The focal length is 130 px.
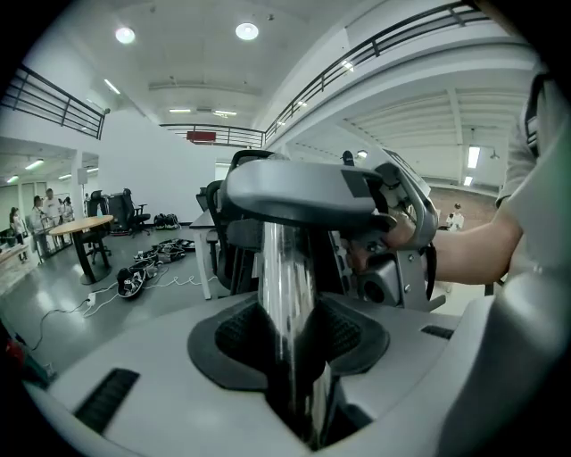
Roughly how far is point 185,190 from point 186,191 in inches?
1.39

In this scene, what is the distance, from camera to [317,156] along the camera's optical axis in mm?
4458

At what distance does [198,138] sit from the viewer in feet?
13.821

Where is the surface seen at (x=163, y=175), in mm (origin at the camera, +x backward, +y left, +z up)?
(-2780, 3283, 1367)

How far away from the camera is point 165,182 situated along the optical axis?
2848 mm

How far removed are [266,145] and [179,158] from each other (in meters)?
2.822

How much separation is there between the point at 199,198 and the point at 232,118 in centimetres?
723.9

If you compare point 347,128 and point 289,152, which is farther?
point 289,152

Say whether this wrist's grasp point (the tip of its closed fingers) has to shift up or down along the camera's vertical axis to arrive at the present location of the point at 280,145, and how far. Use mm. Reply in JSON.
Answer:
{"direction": "up", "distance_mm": 2314}

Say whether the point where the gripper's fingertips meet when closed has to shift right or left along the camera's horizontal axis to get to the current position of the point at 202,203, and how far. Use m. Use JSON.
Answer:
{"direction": "left", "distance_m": 1.480}

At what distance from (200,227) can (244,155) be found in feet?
2.318

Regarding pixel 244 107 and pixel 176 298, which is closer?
pixel 176 298

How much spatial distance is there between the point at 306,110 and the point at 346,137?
1.350 meters

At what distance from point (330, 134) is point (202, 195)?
3200 millimetres

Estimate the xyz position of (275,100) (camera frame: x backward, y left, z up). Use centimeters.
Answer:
(-419.6, 40.3, 498.9)

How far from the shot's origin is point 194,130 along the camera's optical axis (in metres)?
3.988

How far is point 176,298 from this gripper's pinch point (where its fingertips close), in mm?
1608

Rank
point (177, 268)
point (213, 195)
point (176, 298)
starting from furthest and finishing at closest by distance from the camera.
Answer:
point (177, 268) > point (176, 298) > point (213, 195)

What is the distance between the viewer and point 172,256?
1.639m

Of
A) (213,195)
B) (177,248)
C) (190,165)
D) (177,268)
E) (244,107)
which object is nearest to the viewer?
(213,195)

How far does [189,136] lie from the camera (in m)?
4.021

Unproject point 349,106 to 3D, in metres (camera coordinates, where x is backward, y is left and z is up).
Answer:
(-1.400, -0.885, 1.657)

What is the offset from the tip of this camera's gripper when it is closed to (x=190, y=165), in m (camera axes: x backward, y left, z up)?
(-3.015, 2.653, 1.740)

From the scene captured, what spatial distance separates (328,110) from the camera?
171.8cm

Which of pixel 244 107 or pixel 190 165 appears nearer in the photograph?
pixel 190 165

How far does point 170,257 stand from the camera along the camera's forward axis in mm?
1611

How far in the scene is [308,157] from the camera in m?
4.506
